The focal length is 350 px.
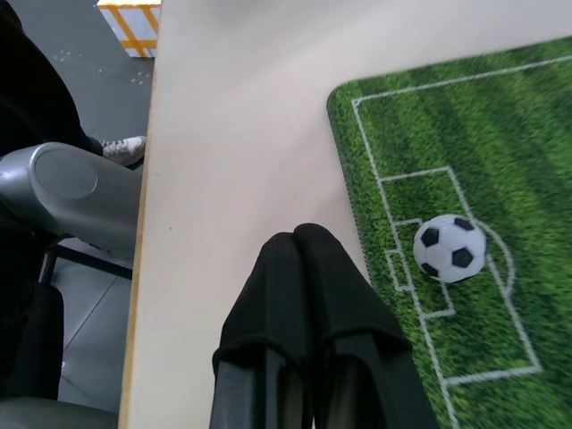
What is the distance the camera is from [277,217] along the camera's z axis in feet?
0.509

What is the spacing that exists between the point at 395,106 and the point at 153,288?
14.2cm

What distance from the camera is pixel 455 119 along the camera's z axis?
165mm

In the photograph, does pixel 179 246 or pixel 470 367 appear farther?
pixel 179 246

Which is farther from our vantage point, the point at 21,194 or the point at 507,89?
the point at 21,194

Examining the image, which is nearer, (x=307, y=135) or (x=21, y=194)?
(x=307, y=135)

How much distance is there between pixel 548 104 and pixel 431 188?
0.230 ft

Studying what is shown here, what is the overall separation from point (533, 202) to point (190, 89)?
177 mm

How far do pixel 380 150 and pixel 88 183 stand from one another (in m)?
0.308

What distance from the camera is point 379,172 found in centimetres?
15.8

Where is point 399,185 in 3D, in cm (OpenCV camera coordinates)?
(5.1, -1.2, 15.3)

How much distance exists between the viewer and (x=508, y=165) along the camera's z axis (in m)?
0.148

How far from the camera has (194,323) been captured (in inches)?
5.37

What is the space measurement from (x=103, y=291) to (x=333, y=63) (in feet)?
2.734

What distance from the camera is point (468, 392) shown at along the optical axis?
0.371 feet

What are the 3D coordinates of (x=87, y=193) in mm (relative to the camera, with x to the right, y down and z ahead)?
(-195, -20, 353)

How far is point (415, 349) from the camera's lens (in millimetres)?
121

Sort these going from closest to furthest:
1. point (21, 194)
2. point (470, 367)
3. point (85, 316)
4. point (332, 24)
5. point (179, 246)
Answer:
point (470, 367), point (179, 246), point (332, 24), point (21, 194), point (85, 316)

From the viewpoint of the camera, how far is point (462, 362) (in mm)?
117

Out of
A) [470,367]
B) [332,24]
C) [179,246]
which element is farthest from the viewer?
[332,24]

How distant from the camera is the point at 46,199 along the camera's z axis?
32.7 cm

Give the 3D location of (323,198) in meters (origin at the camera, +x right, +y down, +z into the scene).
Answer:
(0.019, -0.007, 0.159)

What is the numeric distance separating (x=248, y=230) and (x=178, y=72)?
0.382 ft
